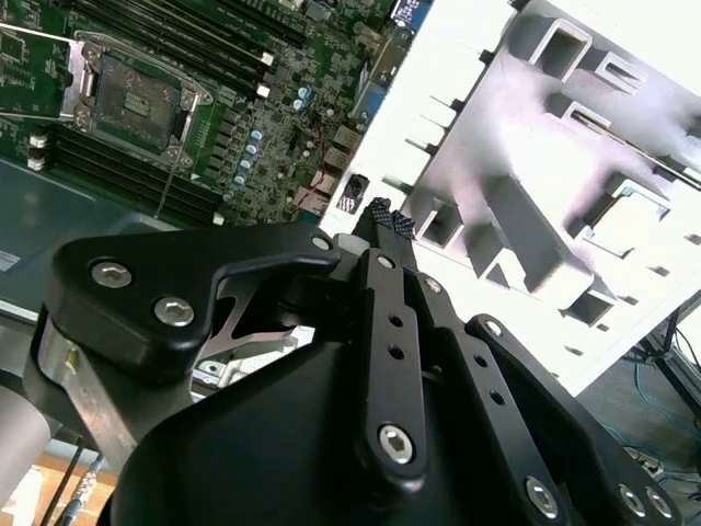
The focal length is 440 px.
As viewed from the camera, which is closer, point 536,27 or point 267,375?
point 267,375

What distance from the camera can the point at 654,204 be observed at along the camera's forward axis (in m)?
0.358

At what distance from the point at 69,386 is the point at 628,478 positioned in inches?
4.12

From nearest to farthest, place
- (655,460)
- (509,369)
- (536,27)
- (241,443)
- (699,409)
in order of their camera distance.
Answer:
(241,443)
(509,369)
(536,27)
(699,409)
(655,460)

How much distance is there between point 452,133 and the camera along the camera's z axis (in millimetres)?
349

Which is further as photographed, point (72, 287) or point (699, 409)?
point (699, 409)

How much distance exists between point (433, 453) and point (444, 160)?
31.6 centimetres

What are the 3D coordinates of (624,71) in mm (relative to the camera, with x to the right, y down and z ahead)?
(192, -131, 298)

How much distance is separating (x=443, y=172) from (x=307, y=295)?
28.5 centimetres

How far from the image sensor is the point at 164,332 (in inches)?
2.70

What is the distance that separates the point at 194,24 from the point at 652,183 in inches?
15.03

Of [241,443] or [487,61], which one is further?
[487,61]

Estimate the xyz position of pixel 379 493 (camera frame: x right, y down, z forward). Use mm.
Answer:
(4, 32, 59)

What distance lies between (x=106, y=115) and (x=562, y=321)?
46.3 cm

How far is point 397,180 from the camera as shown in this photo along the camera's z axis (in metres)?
0.378

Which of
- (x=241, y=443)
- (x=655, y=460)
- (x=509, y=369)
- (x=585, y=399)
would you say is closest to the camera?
(x=241, y=443)

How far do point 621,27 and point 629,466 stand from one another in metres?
0.329

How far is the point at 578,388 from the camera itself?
0.503 m

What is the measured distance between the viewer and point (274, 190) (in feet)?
1.193

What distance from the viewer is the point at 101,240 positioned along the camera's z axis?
0.080m

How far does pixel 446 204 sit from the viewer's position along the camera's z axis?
0.370 metres

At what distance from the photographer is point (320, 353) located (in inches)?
3.32

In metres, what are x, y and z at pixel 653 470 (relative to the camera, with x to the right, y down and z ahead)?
(1.330, 0.915, 1.874)
